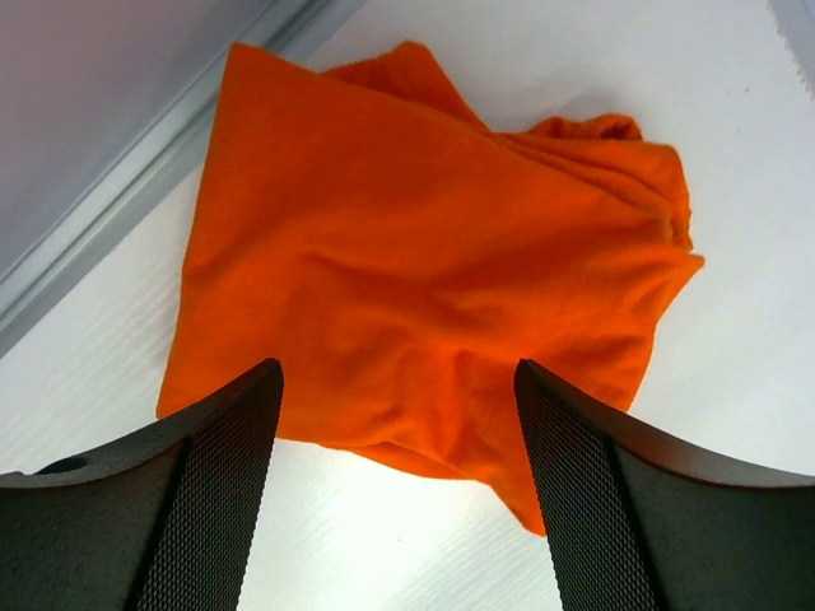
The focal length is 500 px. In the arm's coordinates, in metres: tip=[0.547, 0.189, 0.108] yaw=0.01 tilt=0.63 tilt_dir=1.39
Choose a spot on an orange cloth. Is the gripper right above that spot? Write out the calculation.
Orange cloth: pixel (397, 248)
Spot straight below the gripper: (380, 319)
Error right in the image ≈ 0.007 m
Error up in the image ≈ 0.028 m
Image right, in the arm's axes = (cos(yaw), sin(yaw)) = (cos(0.01), sin(0.01)) = (1.000, 0.010)
Image up, in the arm's axes = (-sin(yaw), cos(yaw)) = (-0.010, 1.000)
Move = error right × image right + error up × image up = 0.007 × (1.000, 0.010) + 0.028 × (-0.010, 1.000) = (0.007, 0.028) m
Goal = tip + move = (0.547, 0.189) + (0.007, 0.028) = (0.554, 0.217) m
Distance to move = √(0.007² + 0.028²) = 0.029 m
Lined up (within 0.02 m)? 0.029 ≥ 0.02, so no
